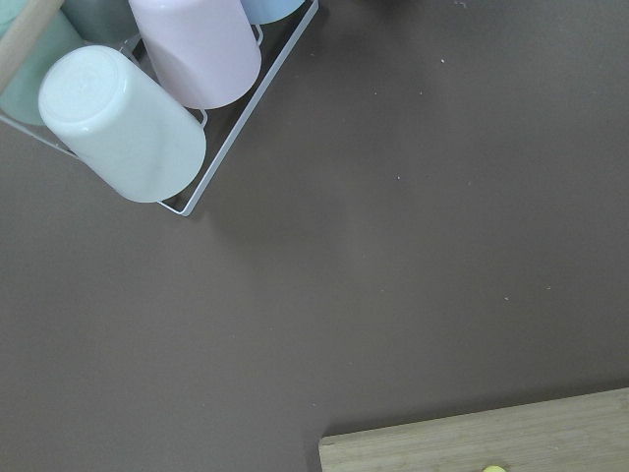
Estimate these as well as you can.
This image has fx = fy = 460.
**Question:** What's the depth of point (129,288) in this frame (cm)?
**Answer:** 39.9

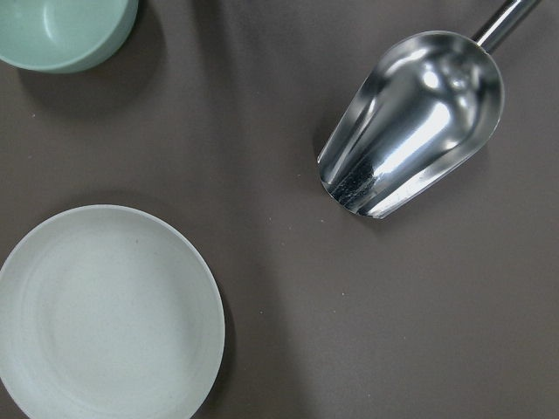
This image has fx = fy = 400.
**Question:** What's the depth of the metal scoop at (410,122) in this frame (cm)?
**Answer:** 30.3

